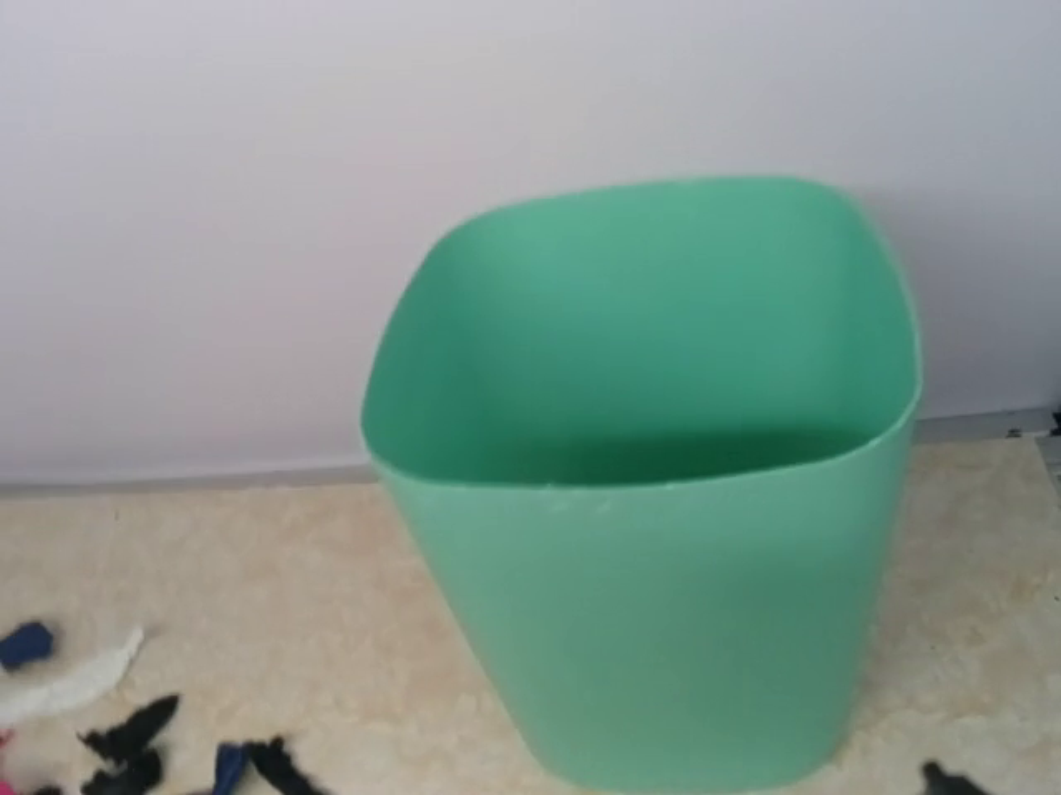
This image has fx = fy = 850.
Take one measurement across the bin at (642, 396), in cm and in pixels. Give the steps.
Actual size: about 17.6 cm
Edge pixels: (385, 484), (901, 484)
Size in the image = 901 - 385 = 516 px
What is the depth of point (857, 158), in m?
0.502
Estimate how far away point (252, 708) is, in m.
0.530
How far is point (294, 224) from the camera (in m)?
0.581
